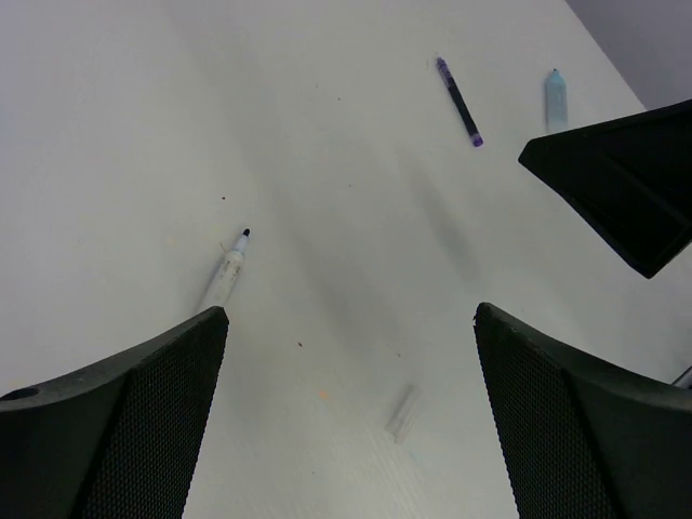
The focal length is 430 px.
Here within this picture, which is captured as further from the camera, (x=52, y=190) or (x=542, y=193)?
(x=542, y=193)

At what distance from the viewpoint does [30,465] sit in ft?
0.199

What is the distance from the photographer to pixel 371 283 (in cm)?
36.5

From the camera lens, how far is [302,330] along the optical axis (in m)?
0.335

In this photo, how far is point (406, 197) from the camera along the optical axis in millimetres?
404

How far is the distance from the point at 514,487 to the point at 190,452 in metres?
0.090

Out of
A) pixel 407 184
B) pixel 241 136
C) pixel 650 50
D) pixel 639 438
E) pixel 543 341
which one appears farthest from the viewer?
pixel 650 50

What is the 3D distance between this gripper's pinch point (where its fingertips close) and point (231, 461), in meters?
0.203

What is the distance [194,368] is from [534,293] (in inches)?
14.35

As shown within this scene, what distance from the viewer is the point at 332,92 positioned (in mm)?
423

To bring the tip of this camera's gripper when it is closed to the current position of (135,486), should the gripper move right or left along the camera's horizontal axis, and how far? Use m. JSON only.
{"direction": "left", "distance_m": 0.044}

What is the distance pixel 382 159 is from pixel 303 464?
0.275 metres

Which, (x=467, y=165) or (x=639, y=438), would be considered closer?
(x=639, y=438)

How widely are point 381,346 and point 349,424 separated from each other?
0.066 metres

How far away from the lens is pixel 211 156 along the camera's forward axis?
0.363m

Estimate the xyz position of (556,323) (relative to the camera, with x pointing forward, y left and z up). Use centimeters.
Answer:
(40.5, -19.6, -6.0)

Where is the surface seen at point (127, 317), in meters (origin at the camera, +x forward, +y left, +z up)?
(0.303, 0.162, -0.040)

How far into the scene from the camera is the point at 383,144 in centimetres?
41.8

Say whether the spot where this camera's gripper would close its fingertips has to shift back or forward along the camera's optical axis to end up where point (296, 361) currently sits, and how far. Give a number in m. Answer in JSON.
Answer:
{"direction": "forward", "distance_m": 0.176}

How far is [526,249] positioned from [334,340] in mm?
220

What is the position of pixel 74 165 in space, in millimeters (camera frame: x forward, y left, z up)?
(328, 217, 74)

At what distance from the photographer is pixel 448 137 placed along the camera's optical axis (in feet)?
1.459

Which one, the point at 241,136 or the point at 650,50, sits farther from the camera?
the point at 650,50

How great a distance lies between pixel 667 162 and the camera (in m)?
0.152

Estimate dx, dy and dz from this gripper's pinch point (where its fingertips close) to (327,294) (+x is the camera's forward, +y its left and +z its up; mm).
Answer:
(201, 19, -9)

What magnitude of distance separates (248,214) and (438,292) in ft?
0.588

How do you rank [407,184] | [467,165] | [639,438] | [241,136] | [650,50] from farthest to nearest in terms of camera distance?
[650,50], [467,165], [407,184], [241,136], [639,438]
